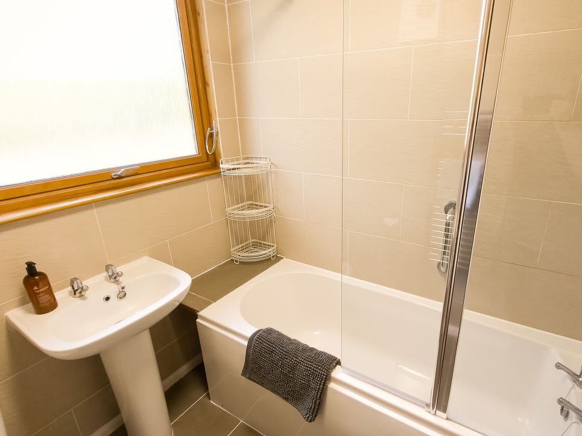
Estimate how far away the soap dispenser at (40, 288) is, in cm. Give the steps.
Edge pixels: (27, 261), (47, 313)
True size ≈ 19.1 cm
Size in the image = √((47 − 27)² + (313 − 261)²) = 56 px
Focal length ≈ 310 px
Depth = focal length × true size ÷ size in the image = 310 × 19.1 ÷ 56 = 105.7 cm
